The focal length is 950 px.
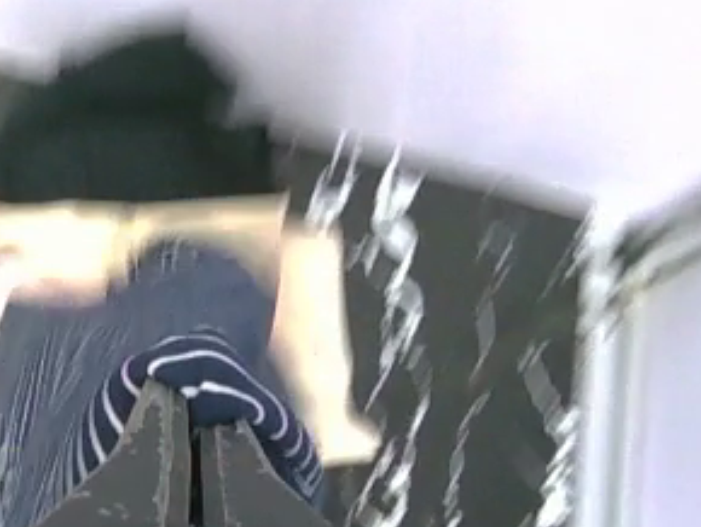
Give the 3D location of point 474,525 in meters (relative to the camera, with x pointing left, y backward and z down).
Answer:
(-0.065, -0.519, 0.141)

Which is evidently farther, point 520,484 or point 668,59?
point 520,484

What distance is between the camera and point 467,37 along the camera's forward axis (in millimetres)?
453

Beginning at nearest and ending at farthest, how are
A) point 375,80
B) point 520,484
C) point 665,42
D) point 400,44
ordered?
point 665,42 → point 400,44 → point 375,80 → point 520,484

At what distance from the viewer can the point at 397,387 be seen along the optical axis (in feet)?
1.75

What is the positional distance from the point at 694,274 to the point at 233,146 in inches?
10.48

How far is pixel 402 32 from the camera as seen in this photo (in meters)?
0.46

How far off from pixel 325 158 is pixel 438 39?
5.08 inches

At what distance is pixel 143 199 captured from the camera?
0.48 metres

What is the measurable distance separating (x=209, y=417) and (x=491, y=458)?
0.43 metres

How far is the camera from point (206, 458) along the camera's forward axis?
10.8cm

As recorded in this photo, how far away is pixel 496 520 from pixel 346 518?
0.08 meters

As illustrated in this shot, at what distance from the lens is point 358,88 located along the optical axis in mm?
510

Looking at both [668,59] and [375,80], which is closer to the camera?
[668,59]

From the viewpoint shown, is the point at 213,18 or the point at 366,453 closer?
the point at 213,18

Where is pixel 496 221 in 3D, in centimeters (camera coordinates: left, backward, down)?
(-8.5, -58.2, -2.5)

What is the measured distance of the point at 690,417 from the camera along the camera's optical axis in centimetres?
53.2

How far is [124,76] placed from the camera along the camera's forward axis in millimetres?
463

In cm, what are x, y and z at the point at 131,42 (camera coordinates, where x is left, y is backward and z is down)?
(10.8, -46.0, -10.9)

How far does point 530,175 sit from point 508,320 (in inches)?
3.38

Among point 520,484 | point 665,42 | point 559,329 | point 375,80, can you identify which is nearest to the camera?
point 665,42

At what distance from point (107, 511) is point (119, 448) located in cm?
2.1

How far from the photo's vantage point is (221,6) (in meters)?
0.46
